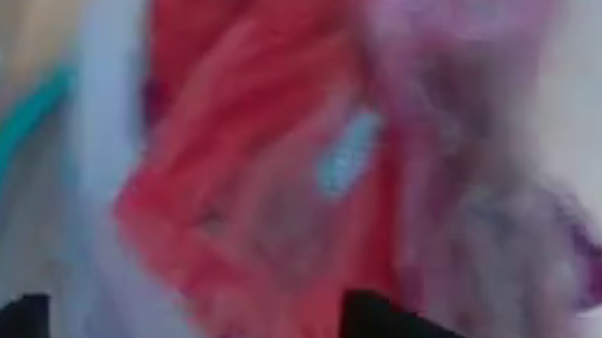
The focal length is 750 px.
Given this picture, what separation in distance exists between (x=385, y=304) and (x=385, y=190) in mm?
40

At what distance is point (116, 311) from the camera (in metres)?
0.10

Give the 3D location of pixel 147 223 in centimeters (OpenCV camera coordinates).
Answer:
(-2.3, 0.8, 10.9)

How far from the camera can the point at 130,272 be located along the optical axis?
10.5 centimetres

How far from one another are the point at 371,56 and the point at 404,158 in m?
0.02

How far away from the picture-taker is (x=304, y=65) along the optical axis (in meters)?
0.14

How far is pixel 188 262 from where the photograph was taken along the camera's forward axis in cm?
11.1

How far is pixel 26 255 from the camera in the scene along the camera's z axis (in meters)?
0.16

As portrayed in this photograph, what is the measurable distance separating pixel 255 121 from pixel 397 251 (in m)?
0.04

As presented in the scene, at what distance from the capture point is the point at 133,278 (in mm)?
105

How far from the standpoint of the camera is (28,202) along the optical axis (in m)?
0.16

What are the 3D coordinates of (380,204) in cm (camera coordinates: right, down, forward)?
(1.3, 0.6, 14.0)

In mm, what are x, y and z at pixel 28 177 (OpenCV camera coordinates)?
(-62, 2, 165)

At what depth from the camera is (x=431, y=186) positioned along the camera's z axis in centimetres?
14.8

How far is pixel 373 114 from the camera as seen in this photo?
145 millimetres
